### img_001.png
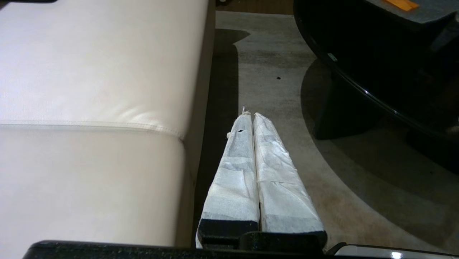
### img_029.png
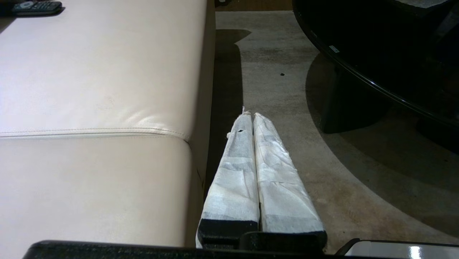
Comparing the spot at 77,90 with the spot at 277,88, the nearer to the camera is the spot at 77,90.
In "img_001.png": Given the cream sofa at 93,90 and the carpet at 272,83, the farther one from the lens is the carpet.
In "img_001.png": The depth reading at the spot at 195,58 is 49.2 cm.
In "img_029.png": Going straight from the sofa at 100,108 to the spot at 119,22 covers 26.8 cm.
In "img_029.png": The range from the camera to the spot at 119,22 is 55.4 cm.
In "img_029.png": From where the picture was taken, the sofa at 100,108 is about 40.7 cm away.
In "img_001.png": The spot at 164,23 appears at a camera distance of 53.6 cm.
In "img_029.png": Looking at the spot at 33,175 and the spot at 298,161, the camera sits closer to the spot at 33,175.
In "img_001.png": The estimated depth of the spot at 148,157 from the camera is 34.2 cm.
